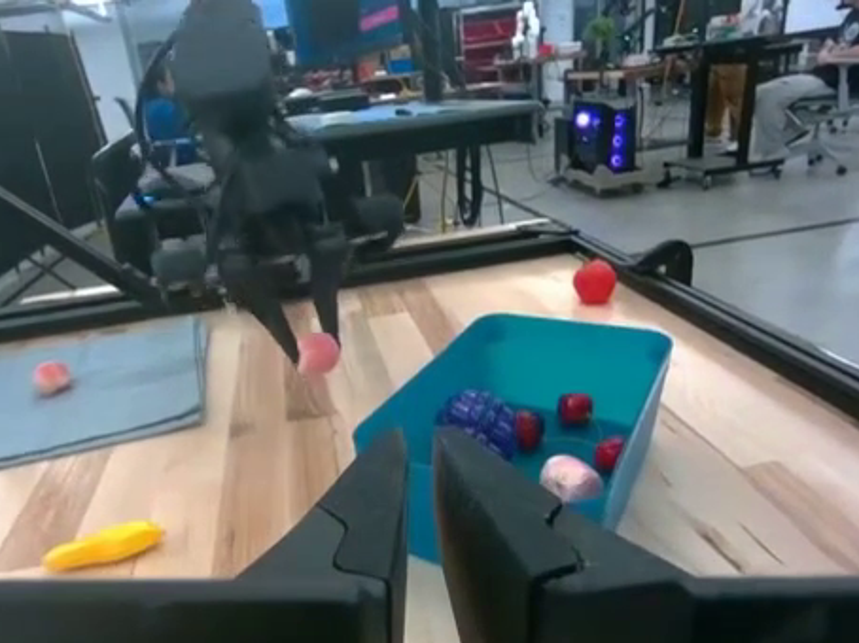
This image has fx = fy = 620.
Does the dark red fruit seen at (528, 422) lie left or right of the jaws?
Right.

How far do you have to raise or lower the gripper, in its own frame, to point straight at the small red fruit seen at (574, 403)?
You'd move 12.4 cm down.

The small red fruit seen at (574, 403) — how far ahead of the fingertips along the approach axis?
The small red fruit seen at (574, 403): 26.9 cm.

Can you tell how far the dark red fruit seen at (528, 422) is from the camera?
Around 38.7 cm.

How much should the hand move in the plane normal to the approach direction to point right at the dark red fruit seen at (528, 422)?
It's 9.6 cm right and 12.7 cm down in the gripper's frame.

